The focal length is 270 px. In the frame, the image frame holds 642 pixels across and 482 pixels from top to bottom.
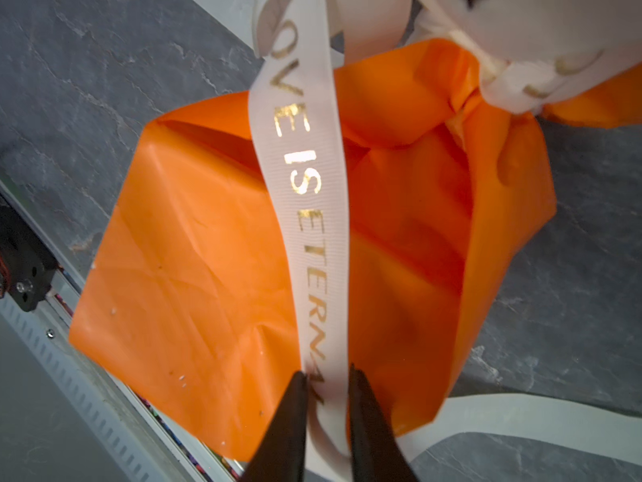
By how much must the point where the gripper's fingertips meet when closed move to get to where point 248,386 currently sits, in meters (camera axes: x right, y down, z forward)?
(-0.029, 0.005, 0.011)

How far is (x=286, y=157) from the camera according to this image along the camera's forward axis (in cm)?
7.2

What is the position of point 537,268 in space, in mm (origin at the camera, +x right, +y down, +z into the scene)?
(108, 13, 133)

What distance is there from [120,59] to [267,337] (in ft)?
0.725

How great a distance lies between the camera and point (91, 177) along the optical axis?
0.744ft

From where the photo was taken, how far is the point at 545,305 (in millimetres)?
135

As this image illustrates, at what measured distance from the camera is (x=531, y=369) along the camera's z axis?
0.143 metres

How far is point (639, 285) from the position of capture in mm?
121

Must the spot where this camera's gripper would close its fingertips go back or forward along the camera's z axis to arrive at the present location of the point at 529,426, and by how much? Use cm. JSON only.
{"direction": "forward", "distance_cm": 5.3}

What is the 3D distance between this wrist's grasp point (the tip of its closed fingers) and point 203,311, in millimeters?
52

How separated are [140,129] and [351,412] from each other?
0.225 metres

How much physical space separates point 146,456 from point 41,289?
183 millimetres

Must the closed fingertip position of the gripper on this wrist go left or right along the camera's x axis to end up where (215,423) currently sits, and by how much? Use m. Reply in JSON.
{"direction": "left", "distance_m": 0.045}

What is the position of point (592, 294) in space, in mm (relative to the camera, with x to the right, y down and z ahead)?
(131, 24, 128)

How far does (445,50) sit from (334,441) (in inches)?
4.73

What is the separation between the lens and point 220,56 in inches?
6.63

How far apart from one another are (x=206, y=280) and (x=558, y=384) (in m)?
0.180

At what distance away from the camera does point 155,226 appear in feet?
0.331

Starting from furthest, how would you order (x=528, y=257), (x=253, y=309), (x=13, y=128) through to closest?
(x=13, y=128) → (x=528, y=257) → (x=253, y=309)

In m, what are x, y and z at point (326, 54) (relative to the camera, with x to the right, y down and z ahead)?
(0.001, -0.041, 0.062)

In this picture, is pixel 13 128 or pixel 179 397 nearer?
pixel 179 397

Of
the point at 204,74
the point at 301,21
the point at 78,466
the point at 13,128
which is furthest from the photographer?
the point at 78,466

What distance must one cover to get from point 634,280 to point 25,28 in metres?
0.437

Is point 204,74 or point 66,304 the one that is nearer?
point 204,74

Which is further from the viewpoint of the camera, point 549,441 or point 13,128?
point 13,128

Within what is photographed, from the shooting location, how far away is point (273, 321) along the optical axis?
0.099 metres

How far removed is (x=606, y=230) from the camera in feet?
0.398
